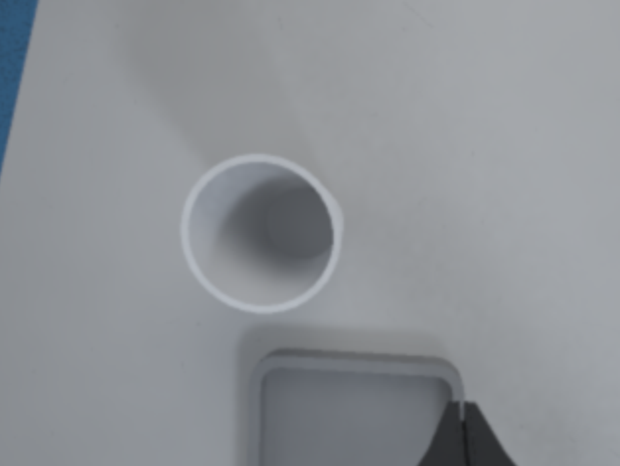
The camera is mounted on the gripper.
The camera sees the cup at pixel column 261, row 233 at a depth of 29.5 centimeters.
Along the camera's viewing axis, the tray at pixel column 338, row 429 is 30.7 centimeters out.
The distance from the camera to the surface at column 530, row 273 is 27.9 centimeters.
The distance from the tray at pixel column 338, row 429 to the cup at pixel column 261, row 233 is 12.8 centimeters.
